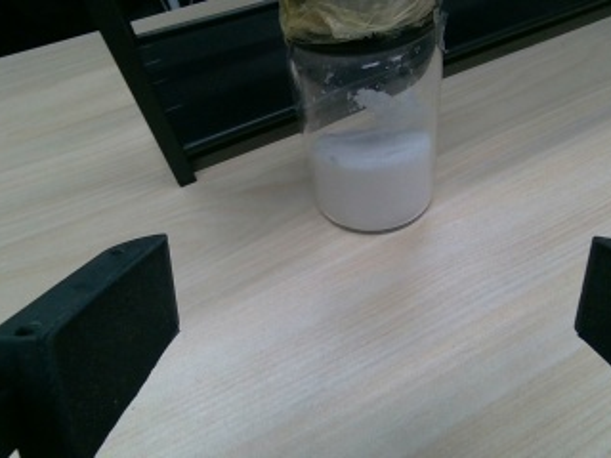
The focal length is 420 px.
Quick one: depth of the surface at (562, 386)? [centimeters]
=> 18.4
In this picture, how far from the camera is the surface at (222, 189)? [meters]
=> 0.313
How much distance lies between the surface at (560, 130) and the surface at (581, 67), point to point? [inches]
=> 4.3
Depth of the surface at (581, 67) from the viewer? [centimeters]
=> 35.9
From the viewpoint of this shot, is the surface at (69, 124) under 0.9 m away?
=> yes
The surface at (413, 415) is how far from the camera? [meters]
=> 0.189
